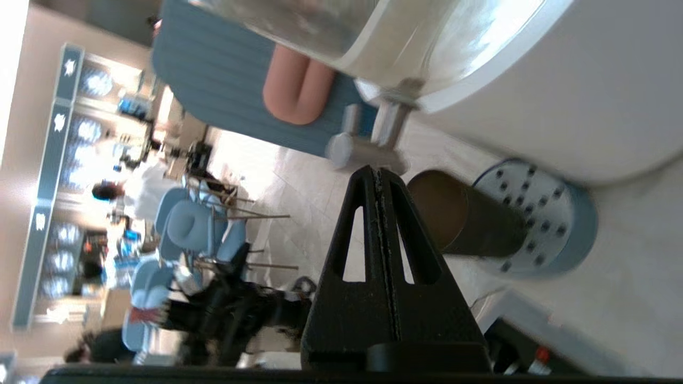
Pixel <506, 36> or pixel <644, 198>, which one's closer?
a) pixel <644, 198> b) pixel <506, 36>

b

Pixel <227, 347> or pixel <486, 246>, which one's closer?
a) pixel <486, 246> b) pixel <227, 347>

a

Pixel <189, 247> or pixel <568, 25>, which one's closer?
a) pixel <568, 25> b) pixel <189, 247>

a

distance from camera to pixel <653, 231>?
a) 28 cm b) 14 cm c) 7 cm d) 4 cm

a

